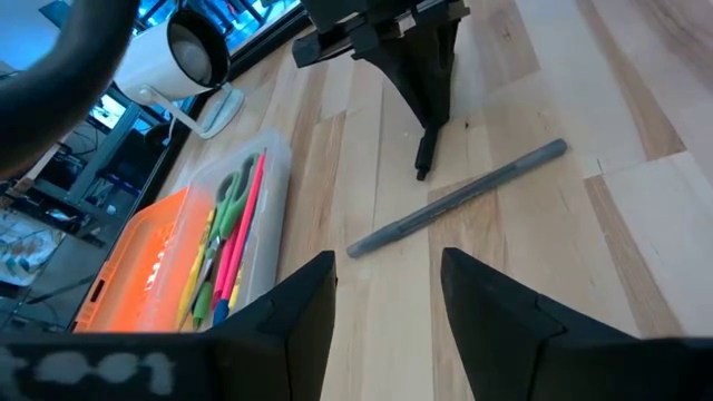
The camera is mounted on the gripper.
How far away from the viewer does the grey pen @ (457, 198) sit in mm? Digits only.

230

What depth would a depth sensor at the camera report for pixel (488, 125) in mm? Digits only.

250

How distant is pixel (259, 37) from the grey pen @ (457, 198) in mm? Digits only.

609

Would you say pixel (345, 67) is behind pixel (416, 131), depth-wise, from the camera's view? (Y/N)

Y

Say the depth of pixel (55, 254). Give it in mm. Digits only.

3072

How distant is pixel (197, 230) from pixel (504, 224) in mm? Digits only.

319

